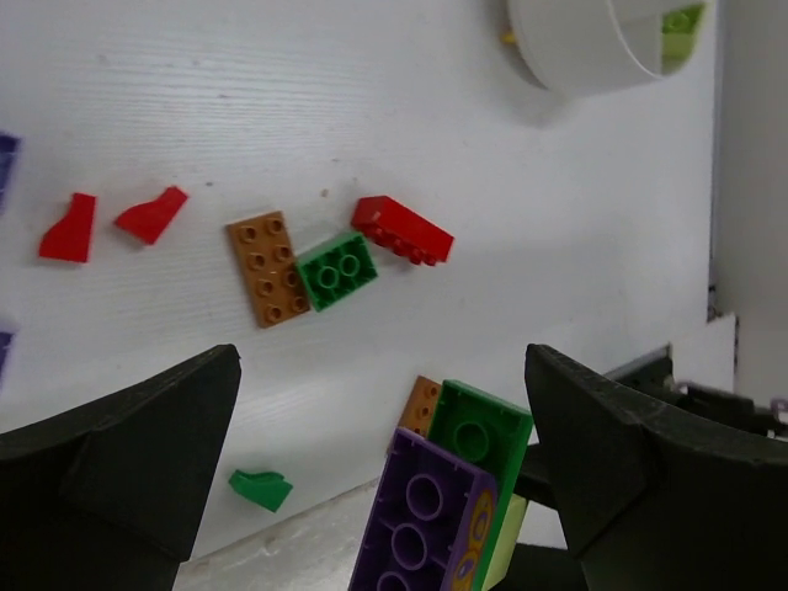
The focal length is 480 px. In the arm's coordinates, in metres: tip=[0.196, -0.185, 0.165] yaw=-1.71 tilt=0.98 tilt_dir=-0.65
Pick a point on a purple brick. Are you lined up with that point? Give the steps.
Purple brick: pixel (434, 510)
Spot straight below the gripper: (227, 313)
Offset right in the image ≈ 0.006 m
Offset up in the image ≈ -0.044 m
Image right, in the arm's axes = (cos(yaw), sin(yaw)) = (cos(-1.71), sin(-1.71)) = (-0.139, -0.990)
Image up, in the arm's axes = (-sin(yaw), cos(yaw)) = (0.990, -0.139)
Move = offset right * image right + offset up * image up = 0.006 * (-0.139, -0.990) + (-0.044) * (0.990, -0.139) = (-0.044, 0.000) m
Target = tip + move = (0.196, -0.185) + (-0.044, 0.000) = (0.152, -0.185) m
Length of the move = sqrt((-0.044)^2 + 0.000^2) = 0.044 m
Lined up (within 0.02 m)? 0.044 >= 0.02, so no
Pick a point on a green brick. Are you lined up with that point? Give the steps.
Green brick: pixel (337, 267)
Spot straight below the gripper: (227, 313)
Offset right in the image ≈ 0.062 m
Offset up in the image ≈ 0.026 m
Image right, in the arm's axes = (cos(yaw), sin(yaw)) = (cos(-1.71), sin(-1.71)) = (-0.139, -0.990)
Image up, in the arm's axes = (-sin(yaw), cos(yaw)) = (0.990, -0.139)
Move = offset right * image right + offset up * image up = 0.062 * (-0.139, -0.990) + 0.026 * (0.990, -0.139) = (0.017, -0.065) m
Target = tip + move = (0.196, -0.185) + (0.017, -0.065) = (0.213, -0.250) m
Length of the move = sqrt(0.017^2 + (-0.065)^2) = 0.067 m
Lined up (within 0.02 m)? 0.067 >= 0.02, so no
